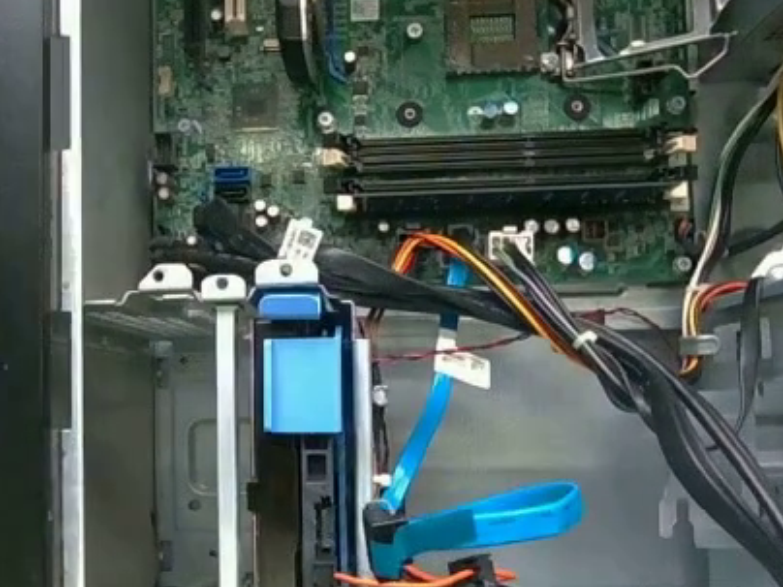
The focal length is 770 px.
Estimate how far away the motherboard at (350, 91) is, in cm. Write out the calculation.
Real span ≈ 24.3 cm
Opposite edges: (156, 91), (690, 91)
Span in pixels = 690 − 156 = 534 px
Depth = focal length × real span ÷ span in pixels = 770 × 24.3 ÷ 534 = 35.0 cm
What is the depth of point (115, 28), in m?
0.302
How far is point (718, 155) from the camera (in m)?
0.345
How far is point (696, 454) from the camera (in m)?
0.240
